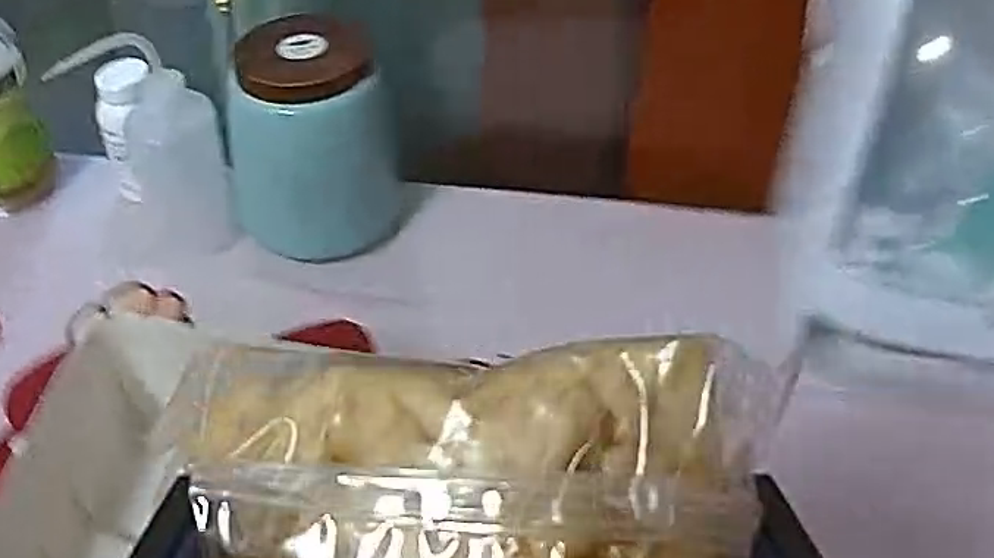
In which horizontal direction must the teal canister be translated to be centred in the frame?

right

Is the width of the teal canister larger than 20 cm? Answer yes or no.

no

